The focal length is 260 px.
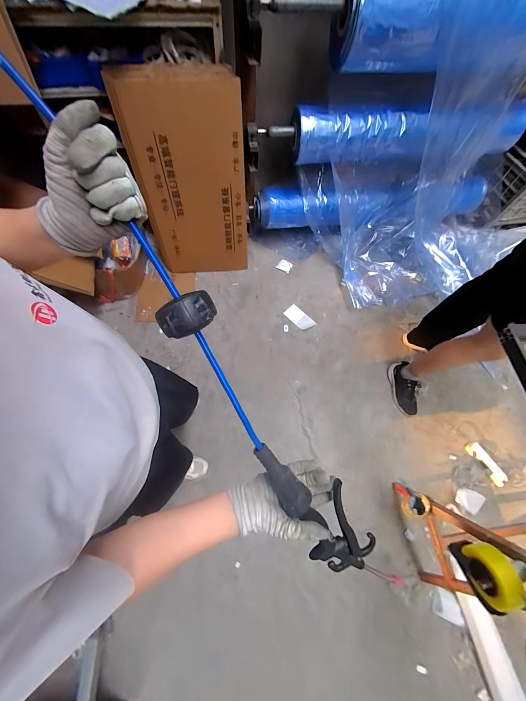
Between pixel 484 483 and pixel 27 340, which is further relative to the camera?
pixel 484 483

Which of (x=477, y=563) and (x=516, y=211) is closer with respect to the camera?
(x=477, y=563)

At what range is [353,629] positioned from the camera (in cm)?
104.7

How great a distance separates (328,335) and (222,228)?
881 millimetres

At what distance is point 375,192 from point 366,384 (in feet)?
3.867

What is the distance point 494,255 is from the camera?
6.014 ft

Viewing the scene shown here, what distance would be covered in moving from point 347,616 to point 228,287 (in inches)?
67.40

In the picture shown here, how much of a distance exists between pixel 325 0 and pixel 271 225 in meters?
0.899

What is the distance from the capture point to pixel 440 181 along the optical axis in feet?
4.921

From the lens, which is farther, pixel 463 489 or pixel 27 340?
pixel 463 489

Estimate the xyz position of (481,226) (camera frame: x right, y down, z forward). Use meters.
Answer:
(1.611, -0.911, 1.935)

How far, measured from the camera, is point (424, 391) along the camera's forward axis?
1461 millimetres

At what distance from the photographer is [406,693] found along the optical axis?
40.62 inches

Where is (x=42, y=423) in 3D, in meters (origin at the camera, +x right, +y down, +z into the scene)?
(-0.180, 0.059, 0.214)

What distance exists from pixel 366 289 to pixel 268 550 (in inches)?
60.55

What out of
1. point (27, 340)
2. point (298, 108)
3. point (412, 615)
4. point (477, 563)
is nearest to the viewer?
point (27, 340)

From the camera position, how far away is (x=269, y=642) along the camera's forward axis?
1.044 m

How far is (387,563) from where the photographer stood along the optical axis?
45.47 inches

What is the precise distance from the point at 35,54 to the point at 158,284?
977mm

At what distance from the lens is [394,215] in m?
1.785

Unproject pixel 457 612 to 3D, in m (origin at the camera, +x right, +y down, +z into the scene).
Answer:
(0.792, 1.067, 1.070)

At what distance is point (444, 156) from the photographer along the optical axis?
4.549 feet

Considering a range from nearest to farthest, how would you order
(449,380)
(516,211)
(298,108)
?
(298,108)
(449,380)
(516,211)
